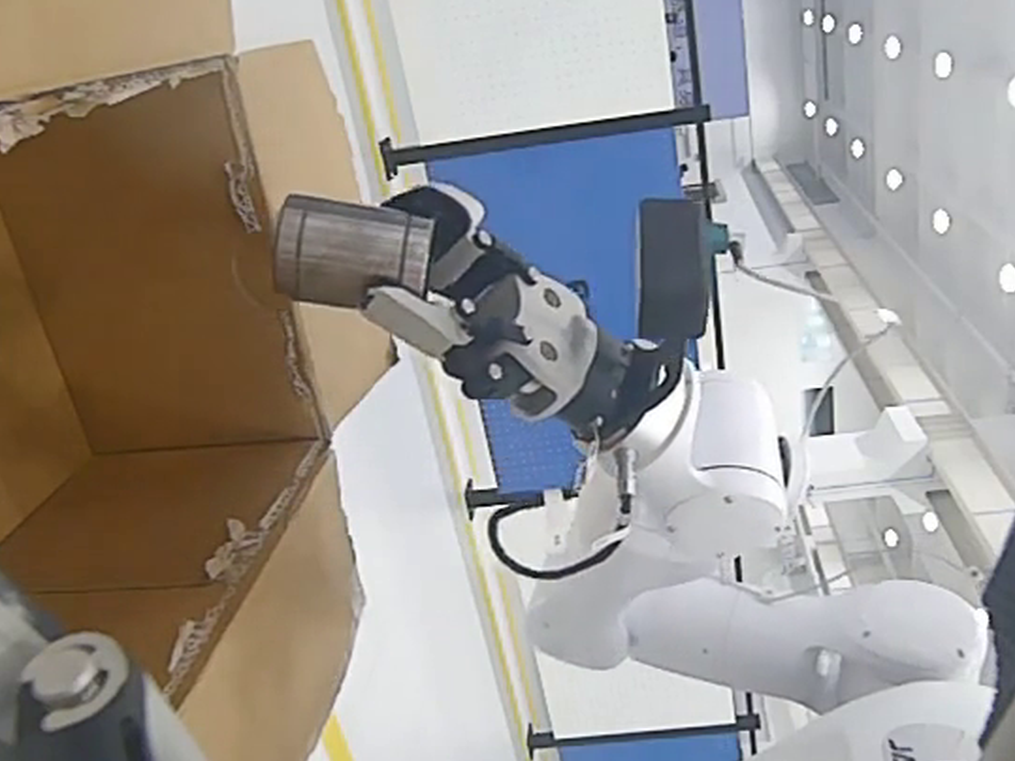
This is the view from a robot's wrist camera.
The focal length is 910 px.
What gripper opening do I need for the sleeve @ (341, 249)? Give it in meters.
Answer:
0.052 m
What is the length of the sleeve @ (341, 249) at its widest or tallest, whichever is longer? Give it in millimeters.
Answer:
76 mm
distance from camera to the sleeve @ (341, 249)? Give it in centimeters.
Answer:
42.9 cm
